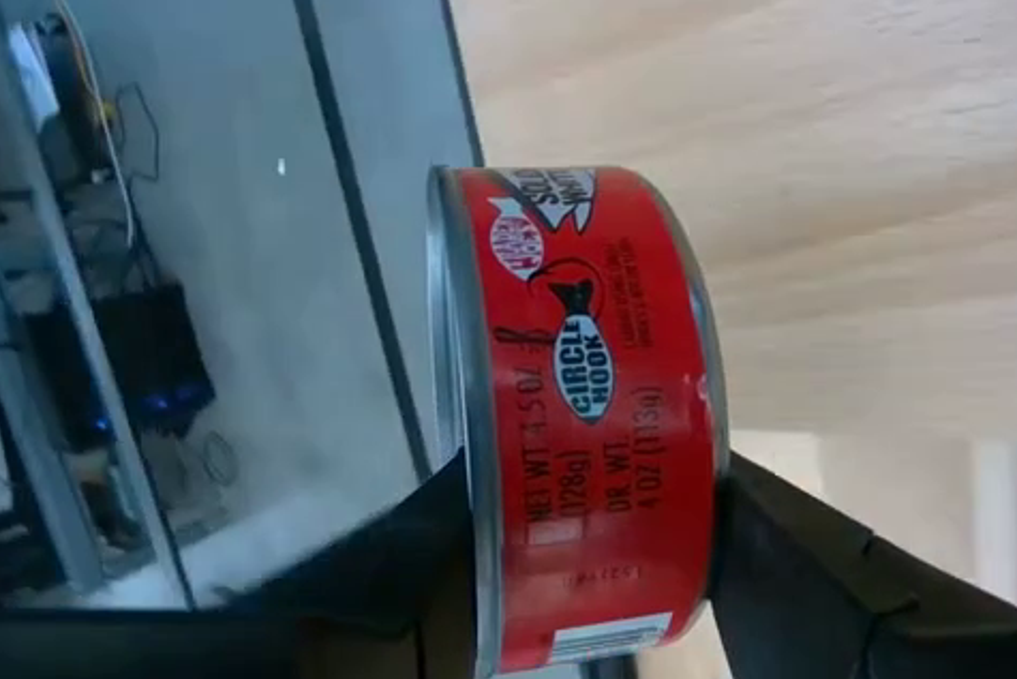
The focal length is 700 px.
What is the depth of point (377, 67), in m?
1.286
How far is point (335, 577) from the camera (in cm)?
6.3
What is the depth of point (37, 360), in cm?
203.5
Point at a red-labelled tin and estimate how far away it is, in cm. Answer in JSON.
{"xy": [581, 388], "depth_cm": 8.6}
